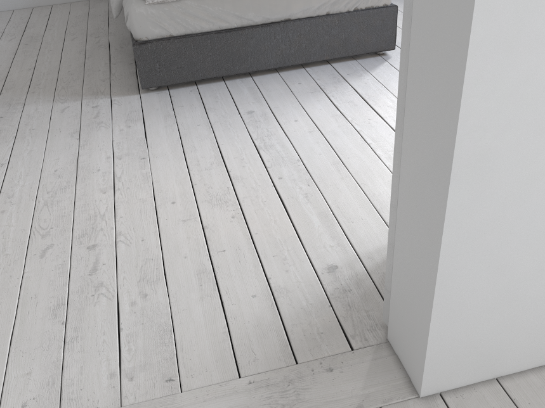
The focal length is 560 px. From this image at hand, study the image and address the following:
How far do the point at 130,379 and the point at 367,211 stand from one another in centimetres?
113

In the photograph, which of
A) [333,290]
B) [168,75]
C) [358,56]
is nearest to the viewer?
[333,290]

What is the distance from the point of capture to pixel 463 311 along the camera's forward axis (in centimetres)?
139

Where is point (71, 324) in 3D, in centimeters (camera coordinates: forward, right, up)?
(187, -67, -40)

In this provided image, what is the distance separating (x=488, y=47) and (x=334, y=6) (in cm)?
259

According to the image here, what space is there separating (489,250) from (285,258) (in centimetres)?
91

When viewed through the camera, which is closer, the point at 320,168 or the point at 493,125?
the point at 493,125

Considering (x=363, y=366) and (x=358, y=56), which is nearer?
(x=363, y=366)

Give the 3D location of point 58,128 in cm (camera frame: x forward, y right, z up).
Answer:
(312, -118, 42)

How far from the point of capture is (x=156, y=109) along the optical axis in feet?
10.7

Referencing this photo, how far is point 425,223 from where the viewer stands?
1.30 metres

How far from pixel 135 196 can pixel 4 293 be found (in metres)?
0.69

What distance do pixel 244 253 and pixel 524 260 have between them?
3.46ft

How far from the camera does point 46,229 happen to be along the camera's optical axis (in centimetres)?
234

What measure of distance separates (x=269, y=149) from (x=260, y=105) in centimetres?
52

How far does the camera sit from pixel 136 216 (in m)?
2.36

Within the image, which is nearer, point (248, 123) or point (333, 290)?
point (333, 290)

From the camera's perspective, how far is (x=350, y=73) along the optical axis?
349 centimetres

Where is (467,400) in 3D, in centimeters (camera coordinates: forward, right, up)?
(153, 53, -54)

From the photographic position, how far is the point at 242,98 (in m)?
3.30

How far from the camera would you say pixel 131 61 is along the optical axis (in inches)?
155

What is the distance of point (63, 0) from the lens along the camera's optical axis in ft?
17.6

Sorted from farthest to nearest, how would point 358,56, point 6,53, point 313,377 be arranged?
point 6,53 > point 358,56 > point 313,377
